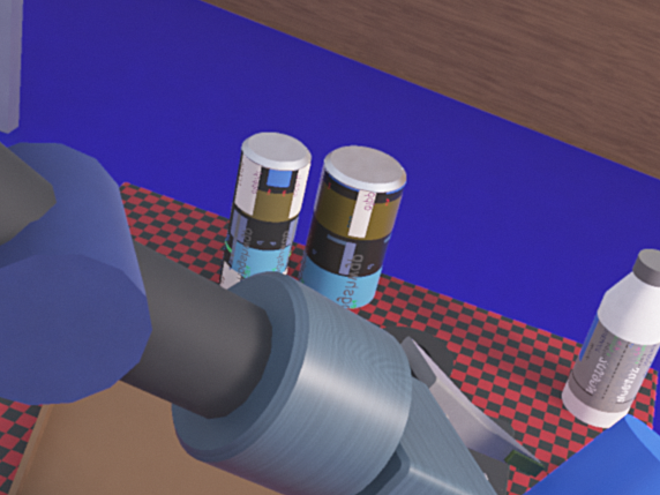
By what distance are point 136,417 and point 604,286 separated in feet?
6.312

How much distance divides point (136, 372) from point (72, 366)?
0.082ft

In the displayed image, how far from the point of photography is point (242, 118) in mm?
2825

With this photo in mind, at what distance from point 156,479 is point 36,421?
3.41 inches

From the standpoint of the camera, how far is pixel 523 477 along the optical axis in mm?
751

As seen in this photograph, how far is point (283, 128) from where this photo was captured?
2821 millimetres

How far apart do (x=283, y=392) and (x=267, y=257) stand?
51.4 centimetres

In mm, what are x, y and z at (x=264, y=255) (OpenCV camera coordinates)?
(-51, 6, 824)

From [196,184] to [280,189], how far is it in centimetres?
173.2

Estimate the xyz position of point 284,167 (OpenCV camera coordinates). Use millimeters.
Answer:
(-34, -59, 783)

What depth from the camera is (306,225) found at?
8.015ft

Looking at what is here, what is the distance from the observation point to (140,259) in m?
0.301

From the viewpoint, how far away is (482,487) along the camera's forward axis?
37.1 centimetres

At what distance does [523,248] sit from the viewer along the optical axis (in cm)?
255.2

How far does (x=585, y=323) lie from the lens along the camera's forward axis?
2.337 metres

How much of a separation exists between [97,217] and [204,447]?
0.281ft

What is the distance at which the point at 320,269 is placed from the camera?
2.804ft

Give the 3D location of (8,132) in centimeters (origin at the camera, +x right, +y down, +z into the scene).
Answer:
(-76.4, -27.4, 251.1)
